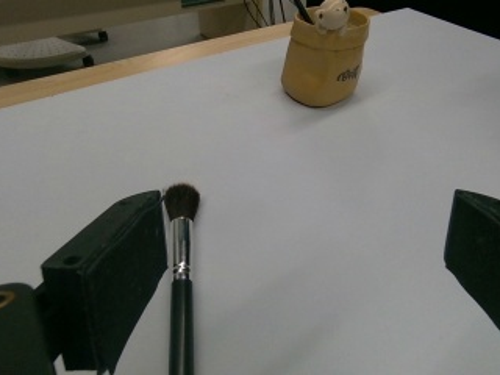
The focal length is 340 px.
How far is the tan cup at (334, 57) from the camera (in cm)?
34.0
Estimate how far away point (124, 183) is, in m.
0.261
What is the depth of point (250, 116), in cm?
33.6
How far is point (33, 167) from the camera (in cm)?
26.9
